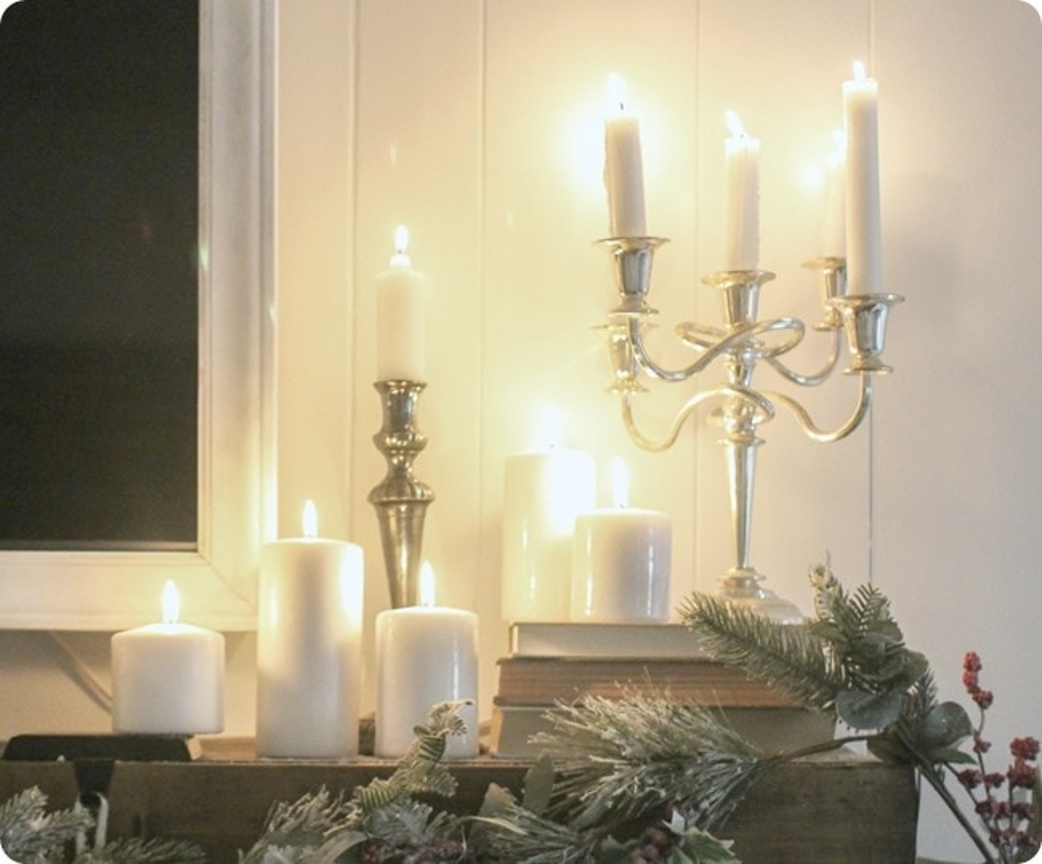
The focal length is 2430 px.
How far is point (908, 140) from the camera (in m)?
2.051
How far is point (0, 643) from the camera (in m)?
1.973
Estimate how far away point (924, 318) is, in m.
2.035
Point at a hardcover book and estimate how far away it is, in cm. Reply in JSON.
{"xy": [603, 640], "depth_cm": 177.9}
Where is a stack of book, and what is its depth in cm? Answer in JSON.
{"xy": [632, 670], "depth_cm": 176.3}
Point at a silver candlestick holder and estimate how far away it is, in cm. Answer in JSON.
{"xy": [738, 375], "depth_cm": 194.1}
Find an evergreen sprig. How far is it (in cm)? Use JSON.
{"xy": [646, 759], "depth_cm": 161.8}
